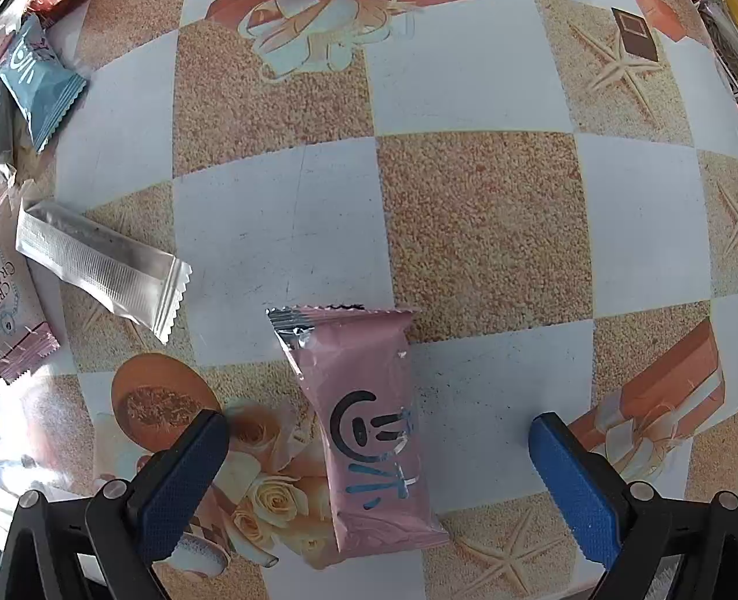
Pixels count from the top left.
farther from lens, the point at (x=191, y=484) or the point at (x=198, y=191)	The point at (x=198, y=191).
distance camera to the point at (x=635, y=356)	10.5 cm.
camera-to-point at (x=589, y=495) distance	6.4 cm.
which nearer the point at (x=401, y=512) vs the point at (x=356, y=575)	The point at (x=401, y=512).
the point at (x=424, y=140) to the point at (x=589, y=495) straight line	10.7 cm.
